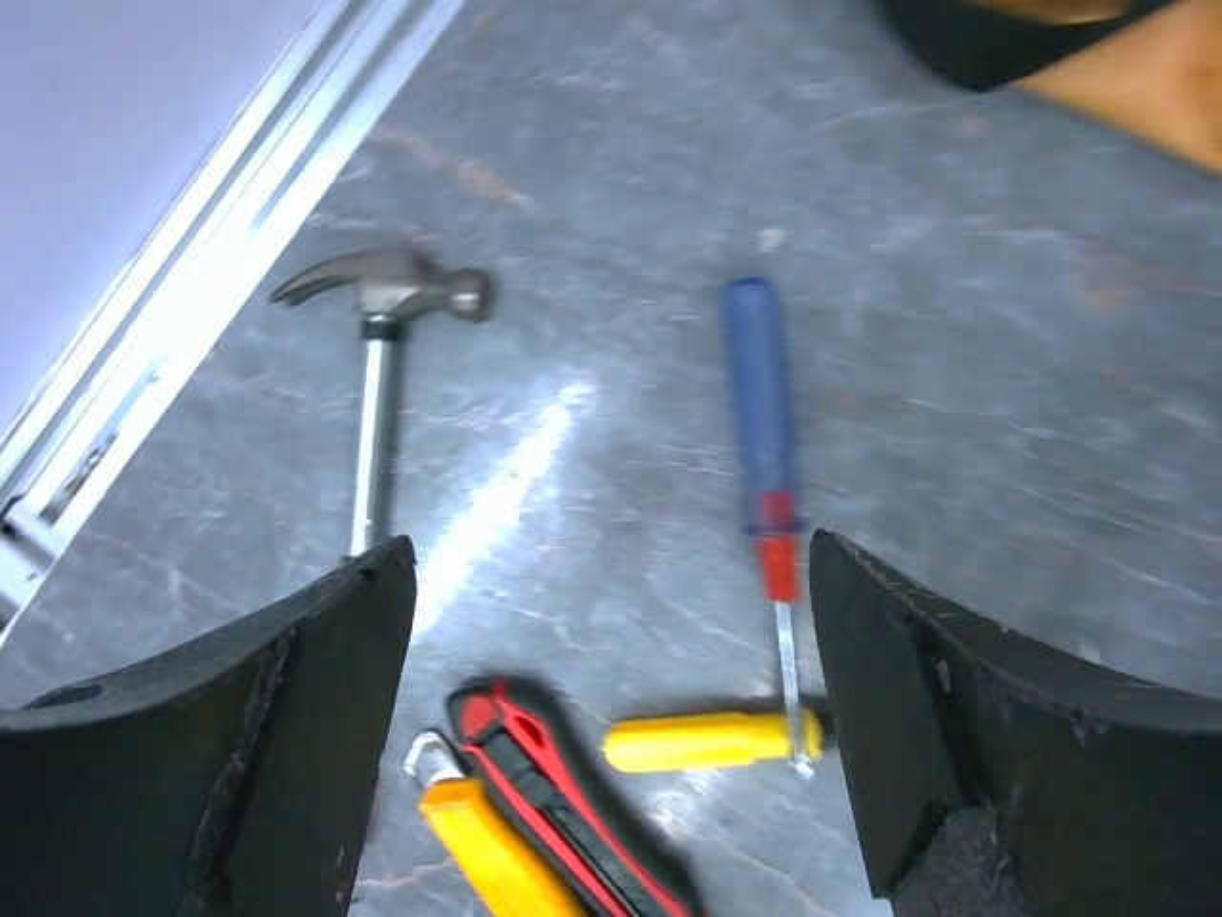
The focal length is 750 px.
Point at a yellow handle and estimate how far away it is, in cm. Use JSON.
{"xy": [506, 874], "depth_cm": 29.2}
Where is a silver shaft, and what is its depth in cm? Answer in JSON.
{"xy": [804, 765], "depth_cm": 29.3}
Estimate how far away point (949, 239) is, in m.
0.283
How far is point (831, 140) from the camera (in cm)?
28.2
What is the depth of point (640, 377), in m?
0.293
